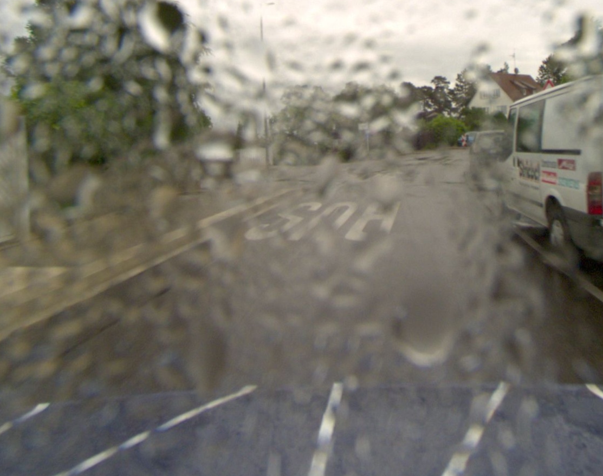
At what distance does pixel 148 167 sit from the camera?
11.5 meters

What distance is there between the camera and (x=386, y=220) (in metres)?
9.46

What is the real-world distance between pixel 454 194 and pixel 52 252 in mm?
9020

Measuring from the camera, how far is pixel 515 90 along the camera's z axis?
232 feet

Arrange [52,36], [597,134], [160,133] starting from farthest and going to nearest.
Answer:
[160,133] > [52,36] > [597,134]

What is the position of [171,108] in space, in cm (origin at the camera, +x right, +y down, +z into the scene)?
(-266, -269, 1006)

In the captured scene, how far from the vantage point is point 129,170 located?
10.6m

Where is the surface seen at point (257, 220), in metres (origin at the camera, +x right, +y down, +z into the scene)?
(-0.82, -0.39, 9.81)

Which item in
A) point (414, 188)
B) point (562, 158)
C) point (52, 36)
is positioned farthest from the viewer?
point (414, 188)

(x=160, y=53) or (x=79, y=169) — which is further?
(x=160, y=53)

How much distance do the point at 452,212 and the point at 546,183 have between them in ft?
15.1

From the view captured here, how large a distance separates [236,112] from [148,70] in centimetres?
1875

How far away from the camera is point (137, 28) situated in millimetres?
9441

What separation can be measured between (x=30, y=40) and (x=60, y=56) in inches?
45.3

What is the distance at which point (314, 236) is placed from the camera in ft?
26.8

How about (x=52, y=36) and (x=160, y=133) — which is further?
(x=160, y=133)

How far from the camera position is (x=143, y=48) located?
9564mm

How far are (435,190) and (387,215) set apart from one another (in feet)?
13.3

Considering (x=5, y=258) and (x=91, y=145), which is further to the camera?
(x=91, y=145)

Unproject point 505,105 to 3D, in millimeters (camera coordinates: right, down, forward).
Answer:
(31267, -20022, 70756)

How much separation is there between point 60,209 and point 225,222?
8.57ft

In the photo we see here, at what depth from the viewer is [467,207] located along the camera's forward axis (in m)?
10.4

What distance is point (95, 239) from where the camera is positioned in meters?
8.03
